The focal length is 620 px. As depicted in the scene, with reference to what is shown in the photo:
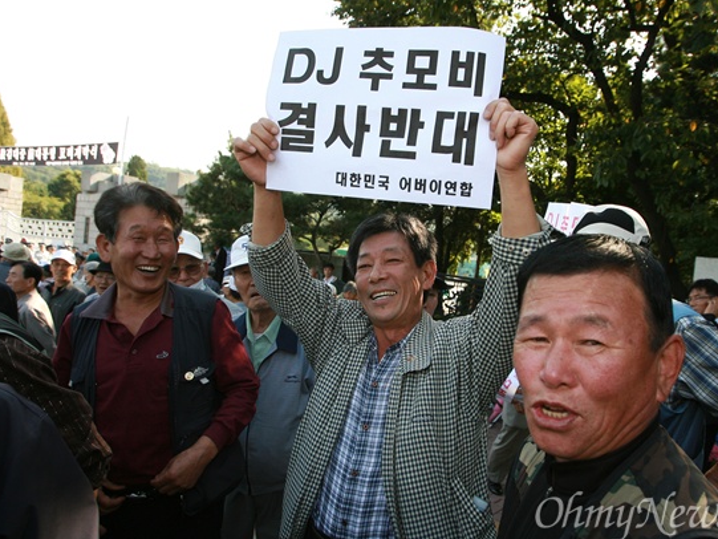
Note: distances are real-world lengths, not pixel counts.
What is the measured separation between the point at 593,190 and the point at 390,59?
17410 mm

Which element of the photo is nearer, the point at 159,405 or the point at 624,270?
the point at 624,270

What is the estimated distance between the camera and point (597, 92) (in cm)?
1730

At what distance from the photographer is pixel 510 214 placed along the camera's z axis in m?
1.97

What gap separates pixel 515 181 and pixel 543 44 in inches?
523

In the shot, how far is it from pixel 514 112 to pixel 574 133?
44.2 ft

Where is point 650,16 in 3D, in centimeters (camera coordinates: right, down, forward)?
(600, -520, 1263)

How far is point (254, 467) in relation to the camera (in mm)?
3141

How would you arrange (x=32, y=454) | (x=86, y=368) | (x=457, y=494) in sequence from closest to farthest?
(x=32, y=454) < (x=457, y=494) < (x=86, y=368)

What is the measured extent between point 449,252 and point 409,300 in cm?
2002

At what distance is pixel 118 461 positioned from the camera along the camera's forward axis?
7.85 ft

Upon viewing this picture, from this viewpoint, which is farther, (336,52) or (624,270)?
(336,52)

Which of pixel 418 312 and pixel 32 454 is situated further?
pixel 418 312

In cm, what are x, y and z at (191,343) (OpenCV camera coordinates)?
(-68, 30, 252)

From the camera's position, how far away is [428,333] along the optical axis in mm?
2311

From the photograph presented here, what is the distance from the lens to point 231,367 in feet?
8.46

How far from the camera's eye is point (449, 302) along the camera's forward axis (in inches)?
521

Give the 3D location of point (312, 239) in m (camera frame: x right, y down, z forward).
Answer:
(-1.51, -0.97, 20.05)

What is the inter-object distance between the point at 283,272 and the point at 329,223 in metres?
17.6

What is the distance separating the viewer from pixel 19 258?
255 inches

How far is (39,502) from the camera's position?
1229 mm

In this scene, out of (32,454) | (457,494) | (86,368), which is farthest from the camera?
(86,368)

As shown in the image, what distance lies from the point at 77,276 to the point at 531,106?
1227 cm
